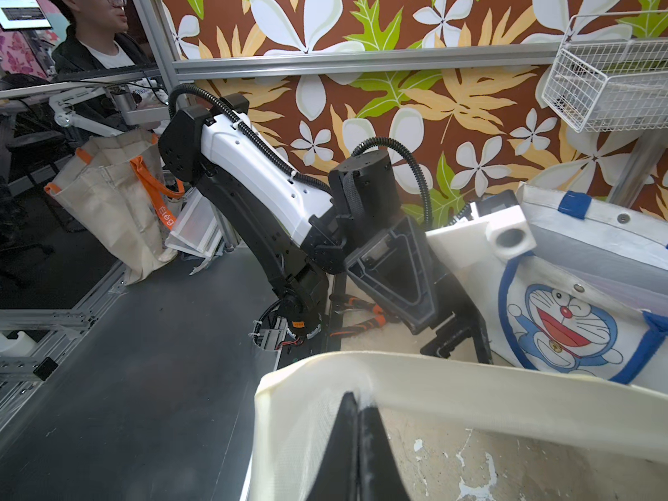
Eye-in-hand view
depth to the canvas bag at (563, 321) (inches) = 14.6
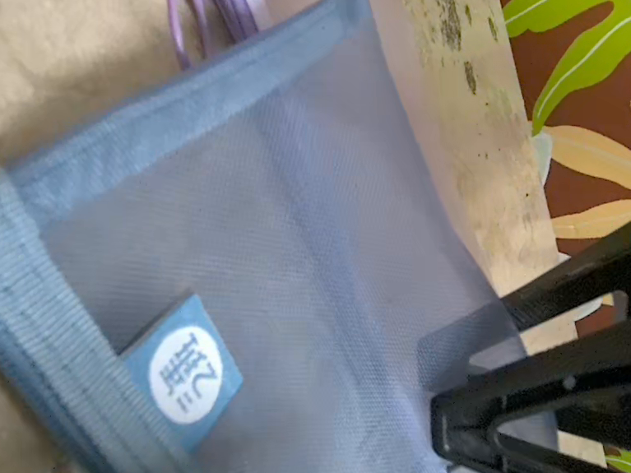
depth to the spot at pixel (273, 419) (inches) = 4.6
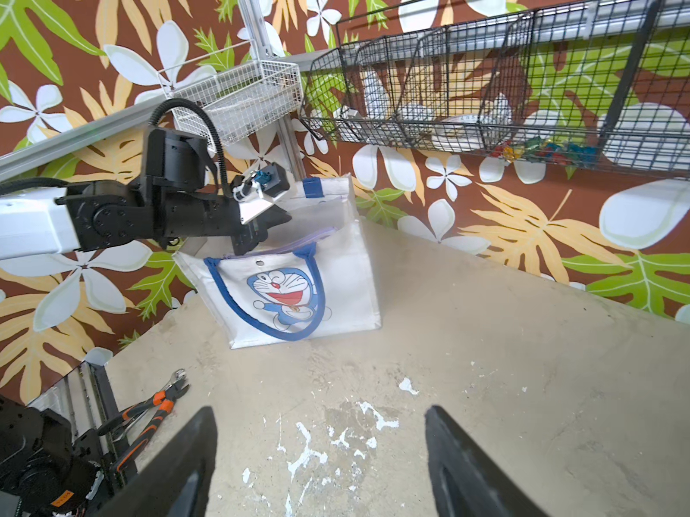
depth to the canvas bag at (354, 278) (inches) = 19.5
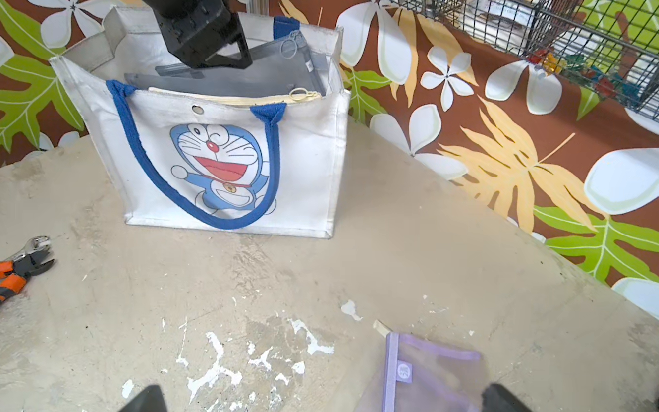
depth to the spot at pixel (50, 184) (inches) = 21.1
